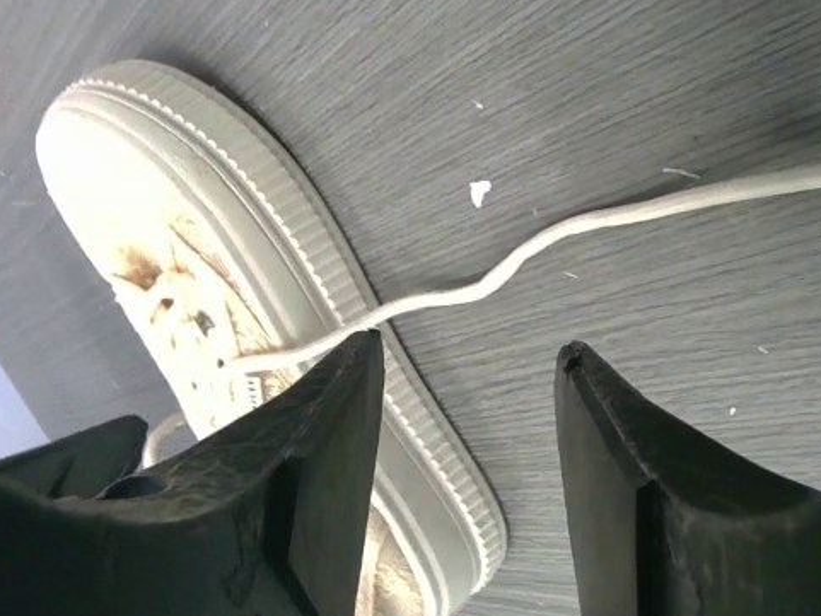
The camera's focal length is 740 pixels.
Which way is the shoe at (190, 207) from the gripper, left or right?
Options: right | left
left

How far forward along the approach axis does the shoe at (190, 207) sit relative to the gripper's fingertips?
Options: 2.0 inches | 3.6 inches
3.6 inches

